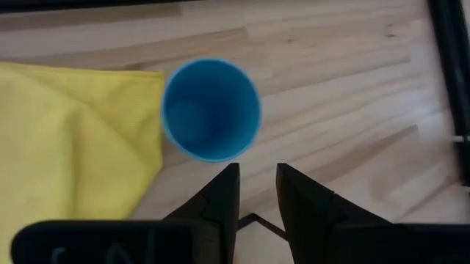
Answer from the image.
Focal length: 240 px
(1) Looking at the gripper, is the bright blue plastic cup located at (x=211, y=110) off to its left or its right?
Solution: left
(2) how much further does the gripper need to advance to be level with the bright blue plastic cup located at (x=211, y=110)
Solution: ~165 mm
